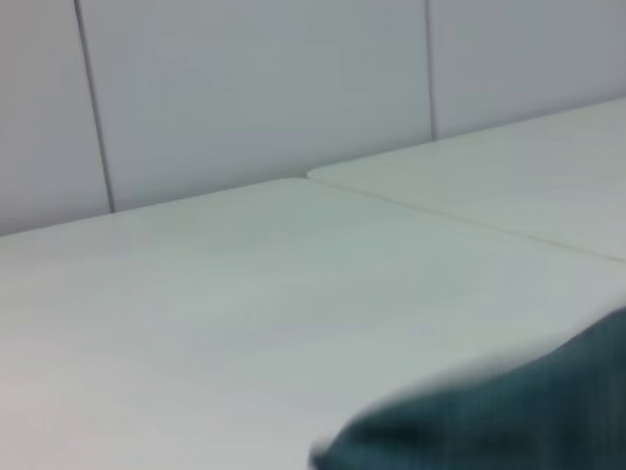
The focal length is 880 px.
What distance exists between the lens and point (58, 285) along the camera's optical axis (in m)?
0.653

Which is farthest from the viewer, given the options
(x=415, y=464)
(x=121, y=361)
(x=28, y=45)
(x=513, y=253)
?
(x=28, y=45)

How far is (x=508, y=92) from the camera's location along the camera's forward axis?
1.093 m

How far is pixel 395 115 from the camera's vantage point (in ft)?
3.313

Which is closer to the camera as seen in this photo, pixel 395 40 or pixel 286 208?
pixel 286 208

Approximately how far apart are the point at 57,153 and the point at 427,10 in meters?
0.445

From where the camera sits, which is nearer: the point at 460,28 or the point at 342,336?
the point at 342,336

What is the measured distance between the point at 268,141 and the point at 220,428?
0.545 meters

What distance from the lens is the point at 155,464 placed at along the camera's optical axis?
396 millimetres

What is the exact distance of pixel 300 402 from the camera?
43.9cm

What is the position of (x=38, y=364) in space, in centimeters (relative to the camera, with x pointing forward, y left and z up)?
(51.6, 15.8, -7.5)

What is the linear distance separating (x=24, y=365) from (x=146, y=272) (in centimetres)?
15.9

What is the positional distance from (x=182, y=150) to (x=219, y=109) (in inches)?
2.21

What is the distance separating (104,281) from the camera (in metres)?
0.652

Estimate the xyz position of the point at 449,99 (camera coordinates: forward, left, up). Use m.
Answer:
(1.046, -0.163, 0.162)

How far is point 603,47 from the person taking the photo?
116.1cm

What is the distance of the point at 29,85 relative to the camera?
79.4 centimetres

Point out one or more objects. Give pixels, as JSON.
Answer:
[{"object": "shorts", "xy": [577, 440]}]
